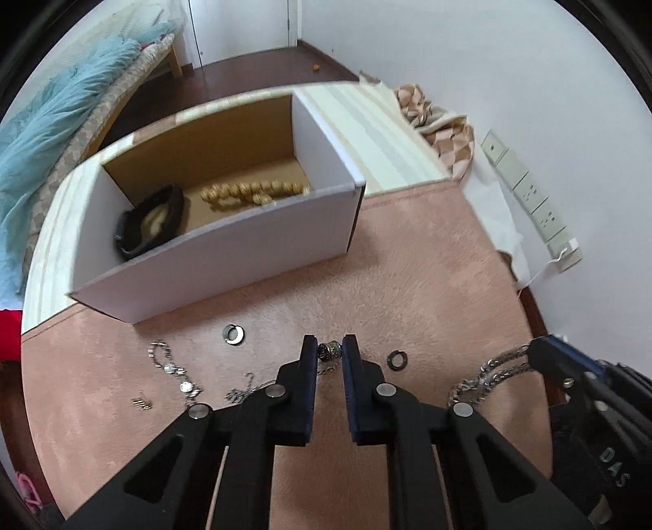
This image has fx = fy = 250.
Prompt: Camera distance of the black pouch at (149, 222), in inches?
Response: 7.1 in or so.

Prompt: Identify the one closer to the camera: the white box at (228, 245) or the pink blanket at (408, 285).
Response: The white box.

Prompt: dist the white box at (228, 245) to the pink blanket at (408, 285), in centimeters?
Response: 12.2 cm

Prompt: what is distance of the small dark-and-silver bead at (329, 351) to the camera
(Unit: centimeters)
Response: I'd estimate 14.8 cm.

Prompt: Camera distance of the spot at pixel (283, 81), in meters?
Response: 1.130 m or so.

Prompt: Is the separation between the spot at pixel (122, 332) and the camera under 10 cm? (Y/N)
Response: N

